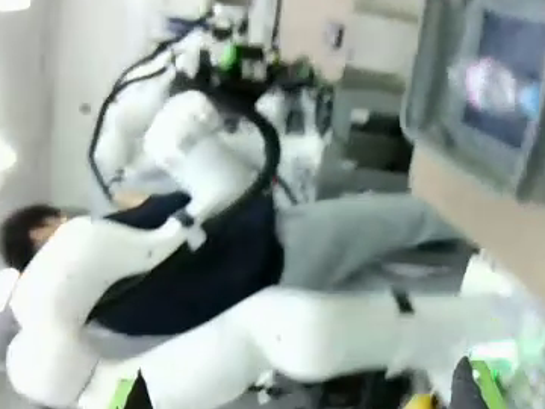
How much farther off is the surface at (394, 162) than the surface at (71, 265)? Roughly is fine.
Roughly 1167 millimetres.
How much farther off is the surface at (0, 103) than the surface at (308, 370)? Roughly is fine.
Roughly 2906 millimetres.
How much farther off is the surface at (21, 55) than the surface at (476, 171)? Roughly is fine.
Roughly 3335 millimetres.
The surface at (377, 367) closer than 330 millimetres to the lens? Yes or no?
No.
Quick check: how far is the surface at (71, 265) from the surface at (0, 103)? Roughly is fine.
Roughly 3386 millimetres.
